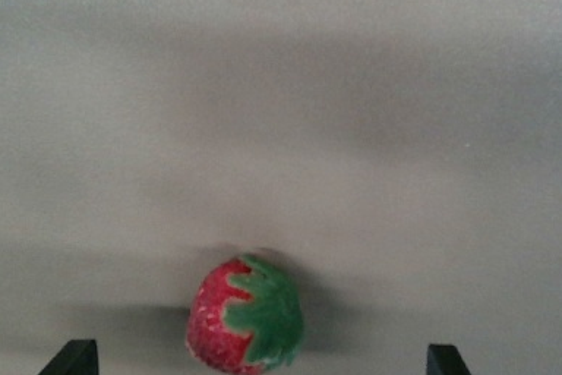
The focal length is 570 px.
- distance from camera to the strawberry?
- Its depth is about 141 millimetres.
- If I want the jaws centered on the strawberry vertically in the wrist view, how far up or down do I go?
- About 19 millimetres up.
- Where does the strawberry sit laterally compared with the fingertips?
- Just about 4 millimetres to the left.
